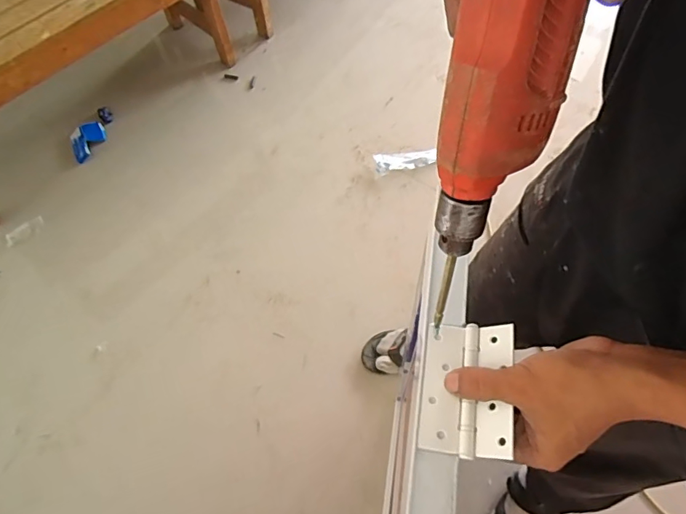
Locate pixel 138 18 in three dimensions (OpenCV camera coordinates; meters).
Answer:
(-0.599, -0.698, 1.338)

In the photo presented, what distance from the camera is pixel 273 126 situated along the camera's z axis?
159.3 cm

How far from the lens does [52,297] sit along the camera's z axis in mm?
1427

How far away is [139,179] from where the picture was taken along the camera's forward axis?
1595mm

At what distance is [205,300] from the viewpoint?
128.5cm

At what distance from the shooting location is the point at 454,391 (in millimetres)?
362

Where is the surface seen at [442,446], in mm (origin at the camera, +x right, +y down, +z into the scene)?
(76, 146, 351)

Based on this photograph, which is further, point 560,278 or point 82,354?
point 82,354

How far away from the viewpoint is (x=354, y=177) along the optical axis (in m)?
1.472

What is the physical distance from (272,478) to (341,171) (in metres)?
0.914

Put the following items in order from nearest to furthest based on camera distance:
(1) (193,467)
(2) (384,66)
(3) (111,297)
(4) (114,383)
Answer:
(1) (193,467) → (4) (114,383) → (3) (111,297) → (2) (384,66)

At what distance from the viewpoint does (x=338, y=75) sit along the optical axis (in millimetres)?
1717

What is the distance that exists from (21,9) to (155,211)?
67.3 cm

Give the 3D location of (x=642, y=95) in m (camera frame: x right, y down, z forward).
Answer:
(0.161, -0.087, 0.246)

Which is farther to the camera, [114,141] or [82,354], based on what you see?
[114,141]

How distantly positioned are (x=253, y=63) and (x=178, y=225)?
2.238 feet

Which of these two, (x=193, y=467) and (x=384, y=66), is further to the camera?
(x=384, y=66)

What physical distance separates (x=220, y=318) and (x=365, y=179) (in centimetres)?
62.2

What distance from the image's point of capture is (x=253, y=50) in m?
1.797

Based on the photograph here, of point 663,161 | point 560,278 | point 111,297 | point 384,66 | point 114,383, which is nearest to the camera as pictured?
point 663,161

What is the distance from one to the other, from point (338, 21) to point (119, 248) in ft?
4.155

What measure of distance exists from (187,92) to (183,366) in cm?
104.3

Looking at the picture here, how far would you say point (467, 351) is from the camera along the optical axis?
1.242ft
